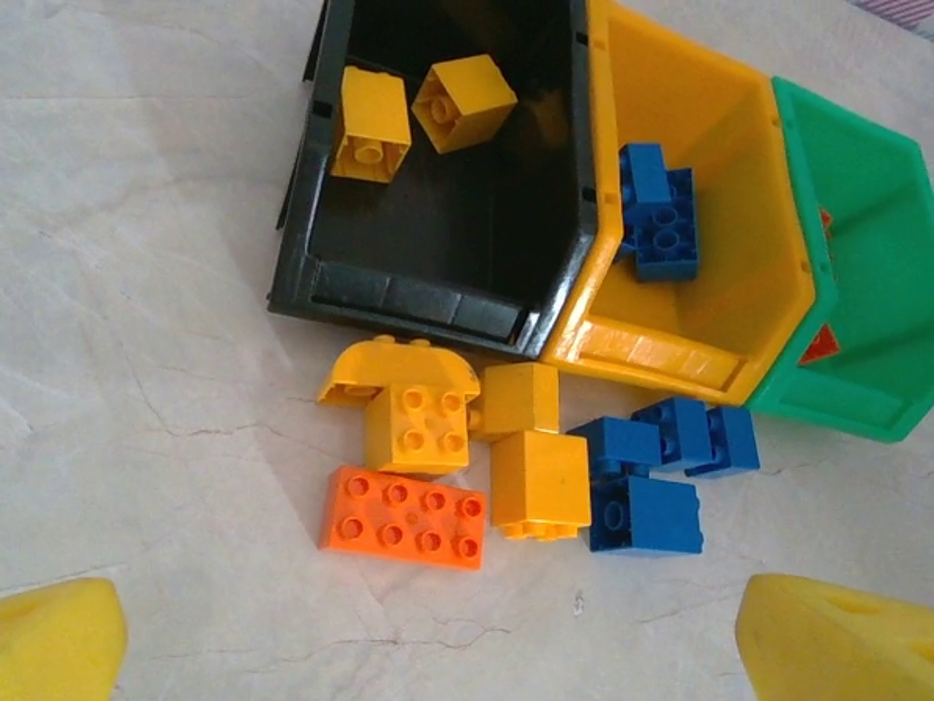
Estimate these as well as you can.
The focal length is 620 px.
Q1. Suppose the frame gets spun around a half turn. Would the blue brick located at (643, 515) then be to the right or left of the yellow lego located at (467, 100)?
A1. left

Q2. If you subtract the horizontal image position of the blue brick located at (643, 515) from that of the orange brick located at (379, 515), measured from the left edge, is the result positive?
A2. no

